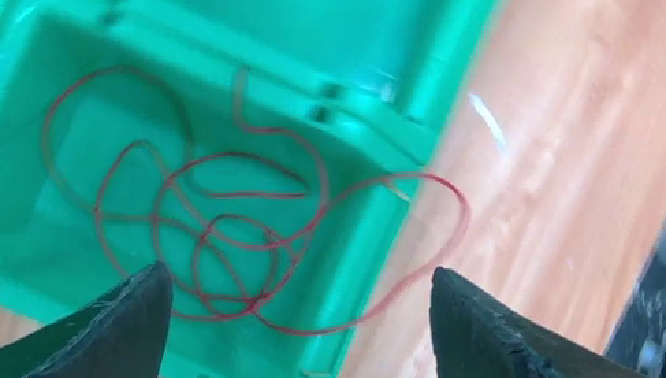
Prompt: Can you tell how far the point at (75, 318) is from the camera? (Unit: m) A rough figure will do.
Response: 0.10 m

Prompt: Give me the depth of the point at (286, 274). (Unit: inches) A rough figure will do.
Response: 12 in

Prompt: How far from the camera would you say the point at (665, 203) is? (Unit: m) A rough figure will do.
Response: 0.32 m

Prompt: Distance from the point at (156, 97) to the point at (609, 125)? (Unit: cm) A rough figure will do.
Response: 24 cm

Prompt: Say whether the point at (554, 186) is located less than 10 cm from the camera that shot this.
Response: no

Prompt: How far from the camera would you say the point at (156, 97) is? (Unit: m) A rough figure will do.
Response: 0.30 m

